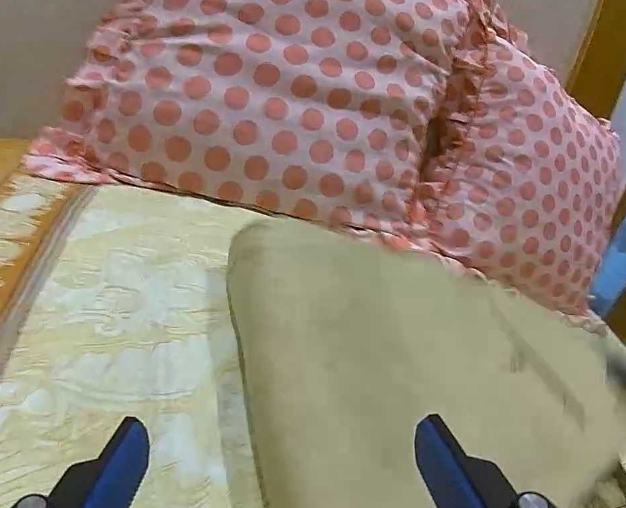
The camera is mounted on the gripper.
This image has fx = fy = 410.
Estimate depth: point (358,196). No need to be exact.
Roughly 19 inches.
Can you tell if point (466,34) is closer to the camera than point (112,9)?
no
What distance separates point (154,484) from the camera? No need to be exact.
Approximately 6 inches.
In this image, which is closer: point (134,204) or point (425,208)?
That's point (134,204).
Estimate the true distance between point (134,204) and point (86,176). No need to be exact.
3 inches
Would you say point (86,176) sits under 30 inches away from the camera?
yes
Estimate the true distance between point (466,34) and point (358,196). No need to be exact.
Close to 13 inches.
